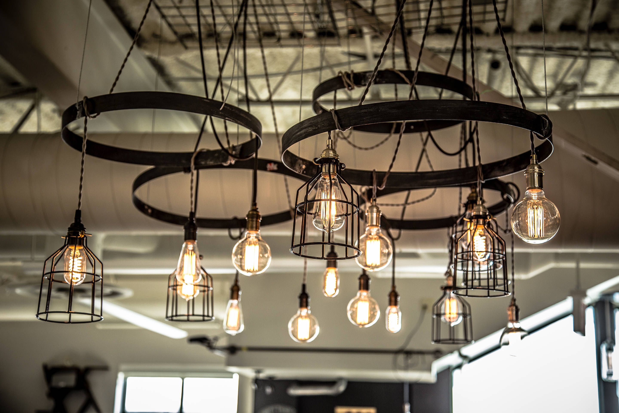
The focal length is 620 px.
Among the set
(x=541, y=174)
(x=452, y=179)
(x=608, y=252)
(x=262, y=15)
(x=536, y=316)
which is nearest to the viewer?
(x=541, y=174)

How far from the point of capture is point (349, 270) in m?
5.57

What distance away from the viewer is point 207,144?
390 centimetres

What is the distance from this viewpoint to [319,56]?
479cm

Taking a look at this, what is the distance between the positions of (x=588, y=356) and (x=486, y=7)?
16.3ft

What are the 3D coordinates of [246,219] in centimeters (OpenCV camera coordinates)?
(-28, 6, 280)

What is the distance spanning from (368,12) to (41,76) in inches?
76.4

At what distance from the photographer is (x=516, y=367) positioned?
8117mm

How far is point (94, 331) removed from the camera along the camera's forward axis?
9969 mm

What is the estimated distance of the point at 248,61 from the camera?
16.3ft

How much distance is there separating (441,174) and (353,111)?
3.07 feet

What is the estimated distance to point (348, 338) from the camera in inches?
309

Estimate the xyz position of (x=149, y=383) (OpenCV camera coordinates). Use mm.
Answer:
(-2560, 2821, 9945)

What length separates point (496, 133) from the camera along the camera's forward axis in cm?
374

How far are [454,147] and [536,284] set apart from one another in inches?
165

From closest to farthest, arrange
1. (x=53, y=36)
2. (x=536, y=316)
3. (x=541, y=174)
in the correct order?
1. (x=541, y=174)
2. (x=53, y=36)
3. (x=536, y=316)

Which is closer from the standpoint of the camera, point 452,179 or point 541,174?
point 541,174

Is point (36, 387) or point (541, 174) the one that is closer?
point (541, 174)

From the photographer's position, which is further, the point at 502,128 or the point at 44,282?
the point at 44,282

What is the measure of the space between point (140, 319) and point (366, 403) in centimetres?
373

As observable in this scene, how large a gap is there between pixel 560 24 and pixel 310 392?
6.30 metres

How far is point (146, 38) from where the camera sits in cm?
461

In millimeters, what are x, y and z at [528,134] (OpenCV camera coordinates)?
(1290, -426, 3670)
